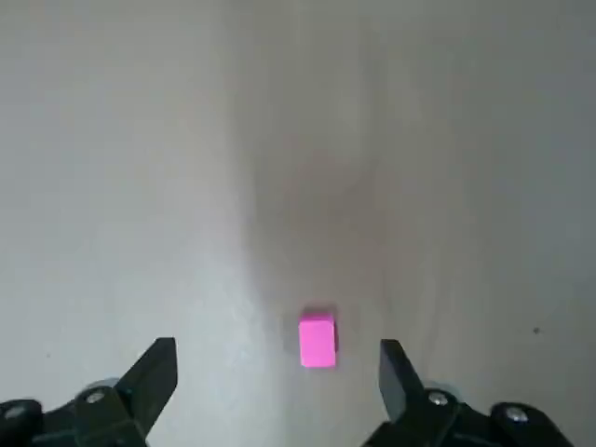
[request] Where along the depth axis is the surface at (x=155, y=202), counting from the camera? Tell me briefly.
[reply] Roughly 9.7 inches.
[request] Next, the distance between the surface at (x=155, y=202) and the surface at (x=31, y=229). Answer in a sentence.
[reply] I'd say 3.7 inches.
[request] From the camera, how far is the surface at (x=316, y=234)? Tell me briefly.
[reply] 9.6 inches, roughly.
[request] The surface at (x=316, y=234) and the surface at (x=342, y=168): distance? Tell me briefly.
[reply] About 1.8 inches apart.
